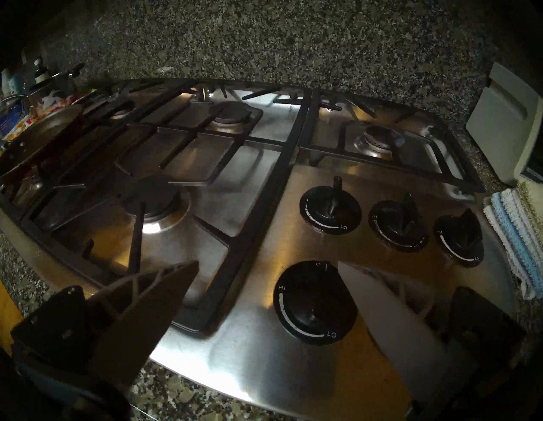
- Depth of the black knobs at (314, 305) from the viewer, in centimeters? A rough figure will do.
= 15
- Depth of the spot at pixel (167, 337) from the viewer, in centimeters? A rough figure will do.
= 14
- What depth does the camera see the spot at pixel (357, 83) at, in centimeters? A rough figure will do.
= 44
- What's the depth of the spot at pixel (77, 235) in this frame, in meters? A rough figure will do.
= 0.19
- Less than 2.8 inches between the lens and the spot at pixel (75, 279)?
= No
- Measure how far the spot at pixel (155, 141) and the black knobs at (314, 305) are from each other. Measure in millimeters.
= 305
